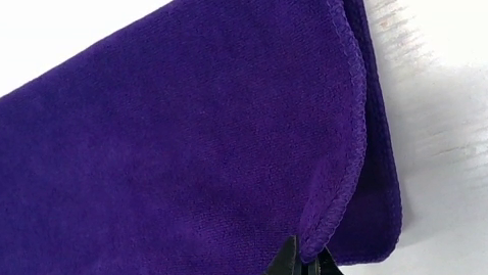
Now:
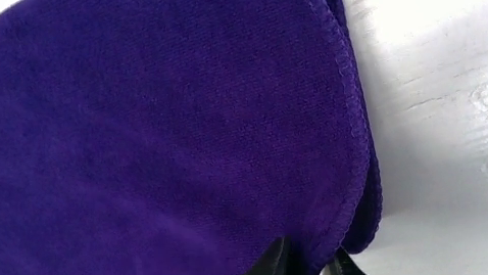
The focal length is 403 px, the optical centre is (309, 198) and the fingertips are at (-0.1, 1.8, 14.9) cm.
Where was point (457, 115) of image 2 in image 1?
[477, 162]
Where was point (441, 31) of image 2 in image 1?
[465, 94]
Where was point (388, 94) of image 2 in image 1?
[419, 141]
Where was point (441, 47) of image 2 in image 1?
[465, 107]
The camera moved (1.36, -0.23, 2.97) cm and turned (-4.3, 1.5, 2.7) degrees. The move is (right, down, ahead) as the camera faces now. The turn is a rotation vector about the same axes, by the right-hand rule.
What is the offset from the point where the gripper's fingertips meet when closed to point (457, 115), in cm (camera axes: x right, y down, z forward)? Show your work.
Match in image 1: (477, 162)
Lens distortion: small
Without the rotation = (477, 162) rotated by (4.3, -1.5, -2.7) degrees = (464, 124)
Parallax in y = 124 - 115 = 9 px, too small to triangulate
Depth by eye: about 14.0 cm
Right of the camera = (x - centre x) * depth / focal length = (457 - 309) * 14.0 / 403 = 5.1 cm
Down from the camera = (y - centre y) * depth / focal length = (115 - 198) * 14.0 / 403 = -2.9 cm
Offset = (right, down, depth) - fingertips = (5.1, -2.9, 14.0) - (-0.1, 1.8, 14.9) = (5.2, -4.7, -0.9) cm
Between the fingers? no
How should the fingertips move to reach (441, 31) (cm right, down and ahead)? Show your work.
Match in image 1: (465, 94)
Lens distortion: small
Without the rotation = (465, 94) rotated by (4.3, -1.5, -2.7) degrees = (451, 55)
Parallax in y = 55 - 31 = 24 px
Pixels from centre = 55 - 198 = -143 px
Depth = (focal length * move down - pixels from centre * move ahead) / parallax = (403 * (-0.23) - (-143) * 2.97) / 24 = (-92.69 - (-424.71)) / 24 = 332.02 / 24 = 13.8 cm
Right of the camera = (x - centre x) * depth / focal length = (441 - 309) * 13.8 / 403 = 4.5 cm
Down from the camera = (y - centre y) * depth / focal length = (31 - 198) * 13.8 / 403 = -5.7 cm
Offset = (right, down, depth) - fingertips = (4.5, -5.7, 13.8) - (-0.1, 1.8, 14.9) = (4.6, -7.5, -1.1) cm
Between the fingers? no
